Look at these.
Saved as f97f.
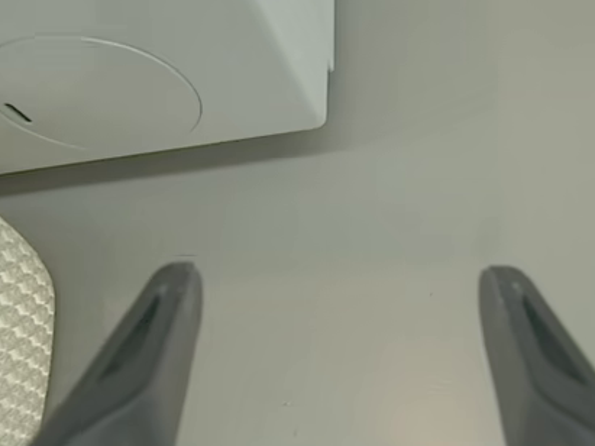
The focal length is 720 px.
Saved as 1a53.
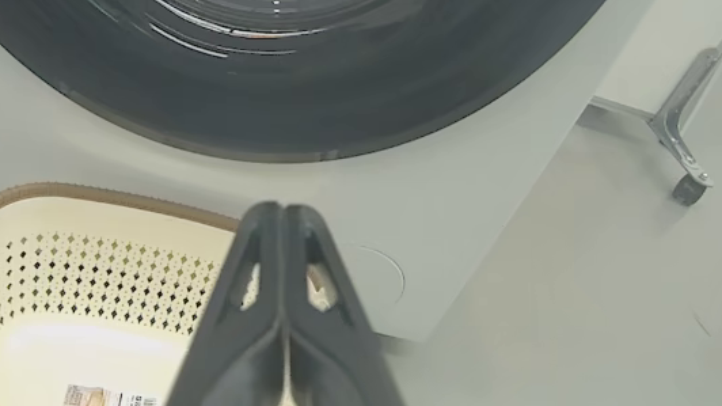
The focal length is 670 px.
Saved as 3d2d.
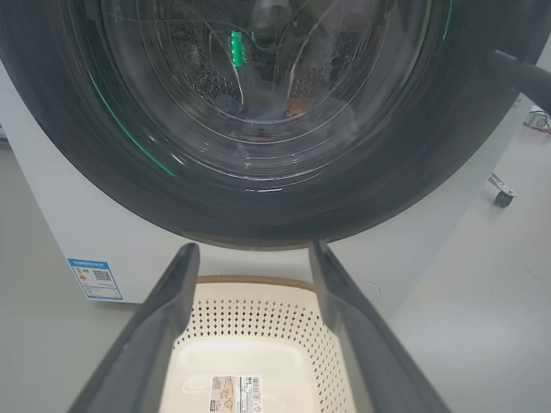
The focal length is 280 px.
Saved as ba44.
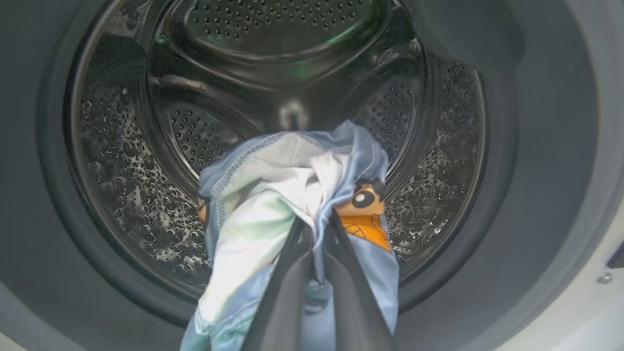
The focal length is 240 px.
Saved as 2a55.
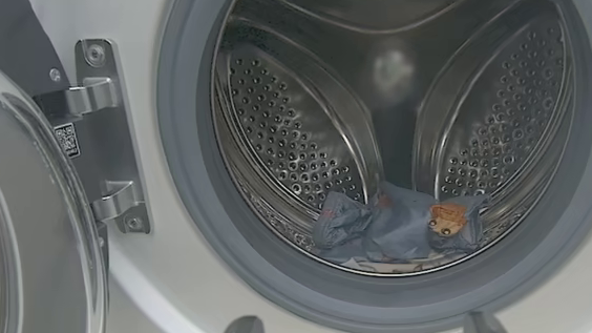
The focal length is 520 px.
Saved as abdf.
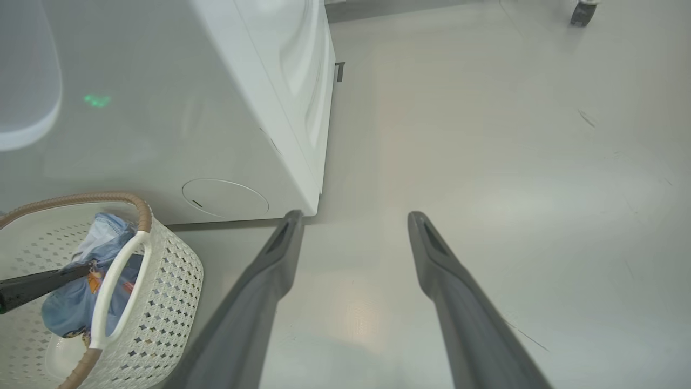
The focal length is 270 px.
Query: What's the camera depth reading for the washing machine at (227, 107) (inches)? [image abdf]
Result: Roughly 8.5 in from the viewpoint.
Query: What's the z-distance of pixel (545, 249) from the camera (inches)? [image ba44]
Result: Close to 6.1 in.
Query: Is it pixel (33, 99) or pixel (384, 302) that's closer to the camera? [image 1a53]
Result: Pixel (33, 99) is closer.
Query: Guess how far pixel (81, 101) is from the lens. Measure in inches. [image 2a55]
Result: That's 13.3 in.
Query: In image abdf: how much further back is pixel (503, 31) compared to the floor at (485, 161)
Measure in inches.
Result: That's about 7.4 in.
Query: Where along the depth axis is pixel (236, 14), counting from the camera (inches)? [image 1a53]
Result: Somewhere near 17.1 in.
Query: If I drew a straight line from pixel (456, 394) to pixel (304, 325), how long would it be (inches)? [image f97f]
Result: They're about 3.3 in apart.
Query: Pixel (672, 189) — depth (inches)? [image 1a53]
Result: About 45.0 in.
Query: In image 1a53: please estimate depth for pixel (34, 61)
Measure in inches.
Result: The camera is 16.7 in from pixel (34, 61).
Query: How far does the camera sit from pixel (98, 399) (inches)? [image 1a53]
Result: I'd estimate 20.6 in.
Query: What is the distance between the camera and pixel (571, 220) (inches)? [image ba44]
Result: Approximately 5.6 in.
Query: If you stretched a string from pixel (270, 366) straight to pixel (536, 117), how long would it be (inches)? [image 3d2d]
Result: Close to 73.7 in.
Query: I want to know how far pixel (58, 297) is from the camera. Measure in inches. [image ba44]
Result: About 5.6 in from the camera.
